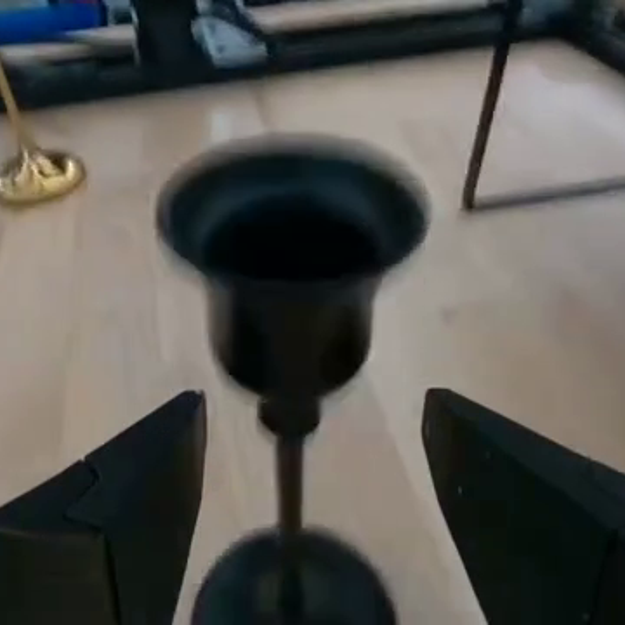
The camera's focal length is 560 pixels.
From the hand's current position, the gold stem is to the left.
The gripper's vertical error to the gold stem, expressed in its own frame, is 1 in up.
Measured along the approach axis, the fingertips are short of the gold stem by 14 in.
Per the wrist feed, pointing the jaws at the black holder at (x=294, y=216) needs a move up.
